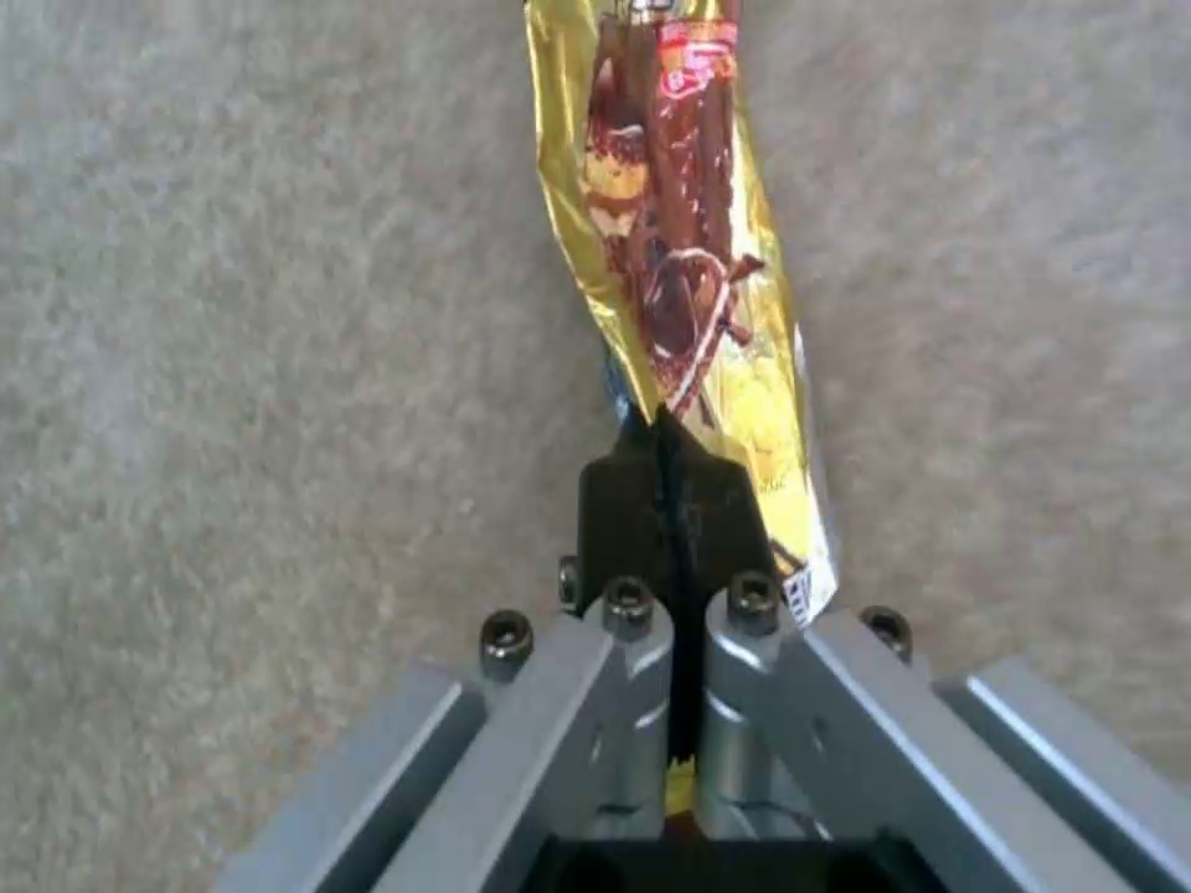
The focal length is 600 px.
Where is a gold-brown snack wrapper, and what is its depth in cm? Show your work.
Pixel: (651, 184)
Endpoints: (598, 323), (788, 289)
Size in pixels = √((788 - 598)² + (323 - 289)²) = 193 px
Actual size ≈ 4.7 cm
Distance = focal length × actual size / size in pixels = 600 × 4.7 / 193 = 14.6 cm
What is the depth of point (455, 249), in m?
0.176
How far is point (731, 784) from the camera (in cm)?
9.5
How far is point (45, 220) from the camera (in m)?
0.182
